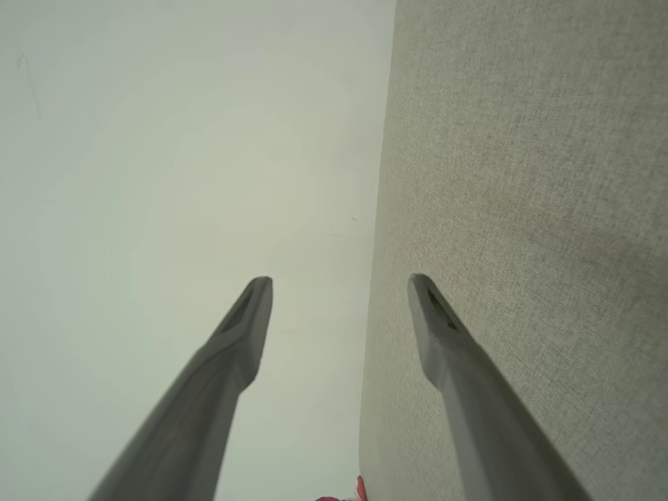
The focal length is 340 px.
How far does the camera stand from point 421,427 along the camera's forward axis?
28.5 centimetres

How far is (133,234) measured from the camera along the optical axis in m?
0.653

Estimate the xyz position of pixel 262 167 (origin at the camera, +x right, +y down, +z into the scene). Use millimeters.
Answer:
(-124, -145, 618)

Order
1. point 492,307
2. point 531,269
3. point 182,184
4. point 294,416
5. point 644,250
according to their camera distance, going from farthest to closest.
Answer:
point 294,416
point 182,184
point 492,307
point 531,269
point 644,250

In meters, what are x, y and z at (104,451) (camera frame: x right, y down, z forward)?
(-0.604, 0.528, 0.865)

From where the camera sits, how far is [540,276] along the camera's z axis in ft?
0.497

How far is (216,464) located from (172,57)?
0.627 metres

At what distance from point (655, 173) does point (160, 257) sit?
0.721 metres

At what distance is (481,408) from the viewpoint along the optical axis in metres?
0.064

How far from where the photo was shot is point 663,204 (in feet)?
0.334

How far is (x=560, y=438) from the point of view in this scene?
0.139m

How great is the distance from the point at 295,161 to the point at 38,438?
0.945 m

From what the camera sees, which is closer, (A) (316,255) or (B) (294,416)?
(A) (316,255)

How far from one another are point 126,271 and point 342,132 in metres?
0.493

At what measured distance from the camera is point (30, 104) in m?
0.555

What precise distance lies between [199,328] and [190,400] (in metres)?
0.737

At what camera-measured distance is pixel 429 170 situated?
0.859 feet

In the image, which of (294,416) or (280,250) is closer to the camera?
(280,250)

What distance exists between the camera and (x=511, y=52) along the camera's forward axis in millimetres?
169

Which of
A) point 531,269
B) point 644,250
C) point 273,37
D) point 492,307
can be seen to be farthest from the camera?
point 273,37

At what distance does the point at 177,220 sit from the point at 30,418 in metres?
0.654

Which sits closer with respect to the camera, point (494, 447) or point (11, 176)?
point (494, 447)

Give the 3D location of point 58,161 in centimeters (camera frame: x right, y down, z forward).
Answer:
(-46.1, -14.8, 59.2)
